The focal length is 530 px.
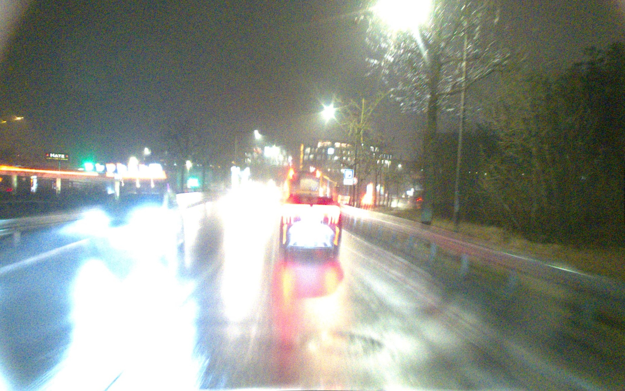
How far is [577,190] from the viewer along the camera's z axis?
62.8ft

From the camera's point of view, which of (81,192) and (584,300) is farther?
(81,192)

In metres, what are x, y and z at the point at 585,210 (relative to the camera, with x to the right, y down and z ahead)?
(10.00, 0.65, 19.64)

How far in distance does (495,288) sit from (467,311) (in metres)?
1.67

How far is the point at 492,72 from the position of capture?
49.2 ft

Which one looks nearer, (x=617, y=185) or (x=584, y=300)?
(x=584, y=300)

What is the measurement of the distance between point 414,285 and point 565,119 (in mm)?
12775

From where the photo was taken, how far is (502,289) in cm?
864

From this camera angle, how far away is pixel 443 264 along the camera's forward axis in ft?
38.8

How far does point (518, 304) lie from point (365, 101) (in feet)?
66.6

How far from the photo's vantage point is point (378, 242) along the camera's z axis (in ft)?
55.8

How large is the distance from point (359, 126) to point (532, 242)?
35.6 ft

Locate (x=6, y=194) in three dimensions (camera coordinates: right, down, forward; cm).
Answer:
(-1307, 8, 2205)

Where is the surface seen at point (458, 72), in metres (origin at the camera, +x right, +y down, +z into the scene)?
(4.57, -3.71, 17.05)

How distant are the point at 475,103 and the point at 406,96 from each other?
10.5ft

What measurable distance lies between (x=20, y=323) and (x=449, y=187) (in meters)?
30.4

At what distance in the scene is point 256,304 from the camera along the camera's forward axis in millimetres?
7398

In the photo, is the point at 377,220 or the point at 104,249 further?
the point at 377,220

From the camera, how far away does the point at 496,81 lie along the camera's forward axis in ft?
53.6

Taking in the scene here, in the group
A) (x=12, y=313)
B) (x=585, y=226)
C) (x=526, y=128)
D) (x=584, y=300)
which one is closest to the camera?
(x=584, y=300)

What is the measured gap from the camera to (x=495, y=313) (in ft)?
22.6

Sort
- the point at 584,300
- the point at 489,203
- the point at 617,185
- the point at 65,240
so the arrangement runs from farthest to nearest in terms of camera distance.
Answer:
the point at 489,203
the point at 617,185
the point at 65,240
the point at 584,300

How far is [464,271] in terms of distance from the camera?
10157 mm
